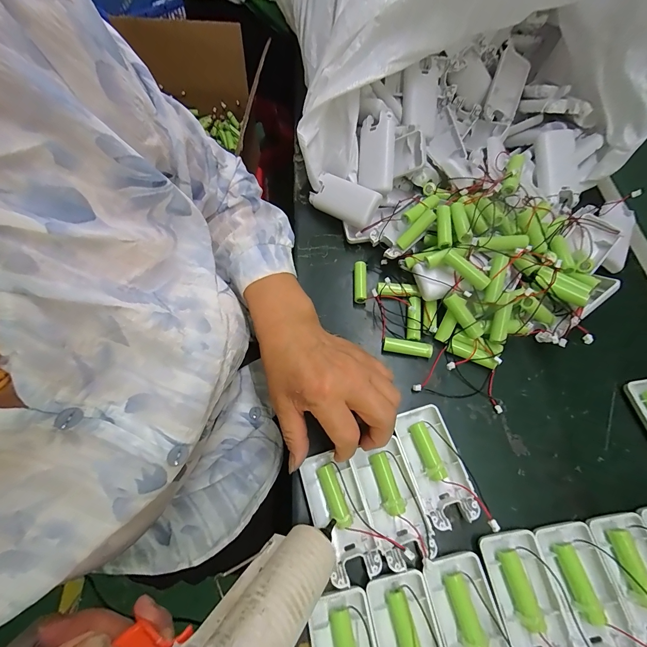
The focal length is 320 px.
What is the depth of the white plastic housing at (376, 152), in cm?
39.1
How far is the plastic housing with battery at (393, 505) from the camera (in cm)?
27.6
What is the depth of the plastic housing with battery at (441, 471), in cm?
28.5
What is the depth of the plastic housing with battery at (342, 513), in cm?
27.1
